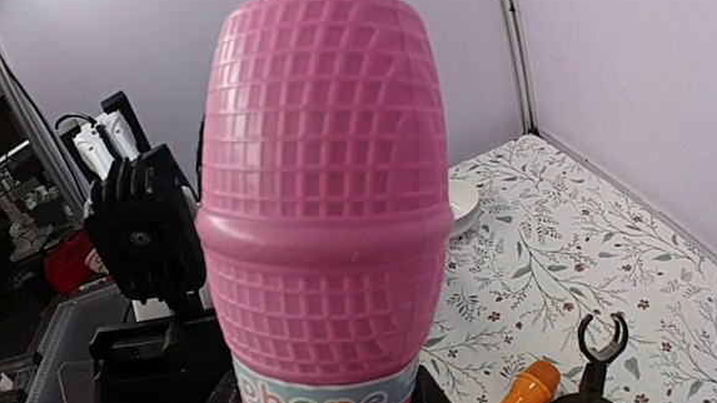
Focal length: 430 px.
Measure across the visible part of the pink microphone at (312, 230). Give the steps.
Physical span: about 3.8 cm
Edges: (199, 230), (451, 230)
Span in pixels = 451 - 199 = 252 px
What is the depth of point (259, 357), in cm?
6.2
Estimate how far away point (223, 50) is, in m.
0.062
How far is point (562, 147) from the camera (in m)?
0.810
